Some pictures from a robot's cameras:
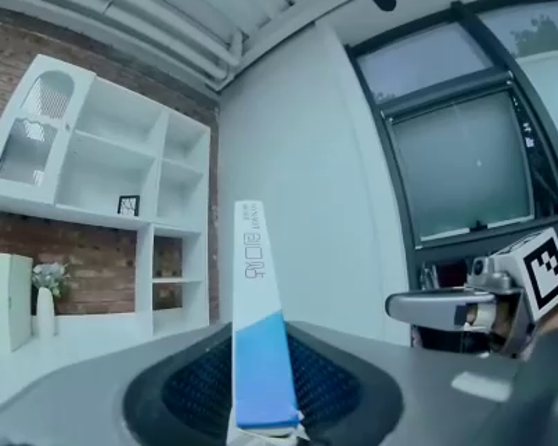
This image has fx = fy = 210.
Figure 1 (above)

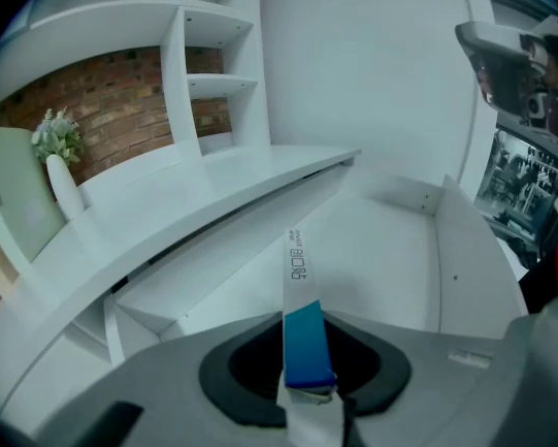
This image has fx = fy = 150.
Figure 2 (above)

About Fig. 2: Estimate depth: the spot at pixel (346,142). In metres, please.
0.687
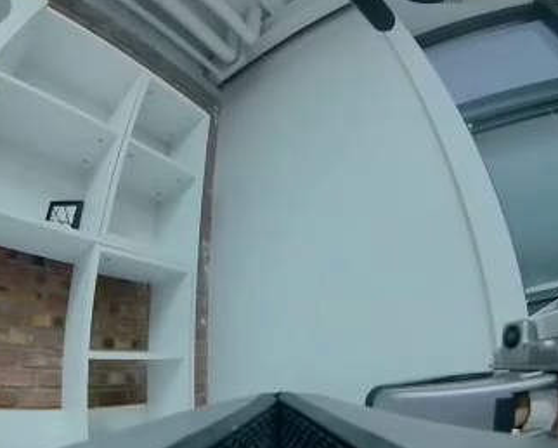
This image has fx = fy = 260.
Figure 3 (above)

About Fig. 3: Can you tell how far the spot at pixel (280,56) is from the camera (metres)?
1.500
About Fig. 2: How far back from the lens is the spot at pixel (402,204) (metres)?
0.356
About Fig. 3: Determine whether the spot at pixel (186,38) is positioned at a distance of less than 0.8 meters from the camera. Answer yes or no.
No
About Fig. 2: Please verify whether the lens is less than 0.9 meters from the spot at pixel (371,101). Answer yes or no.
Yes
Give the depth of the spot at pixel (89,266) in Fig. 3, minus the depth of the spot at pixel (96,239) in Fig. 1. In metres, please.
-0.287
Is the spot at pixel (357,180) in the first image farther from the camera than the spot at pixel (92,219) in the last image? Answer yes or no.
Yes
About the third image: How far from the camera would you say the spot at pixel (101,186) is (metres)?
0.626
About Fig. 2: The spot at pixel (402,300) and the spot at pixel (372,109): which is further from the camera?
spot at pixel (372,109)
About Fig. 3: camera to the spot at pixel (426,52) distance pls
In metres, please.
1.284
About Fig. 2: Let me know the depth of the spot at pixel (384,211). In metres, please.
0.339
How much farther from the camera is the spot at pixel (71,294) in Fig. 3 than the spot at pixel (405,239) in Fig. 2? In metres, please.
0.322
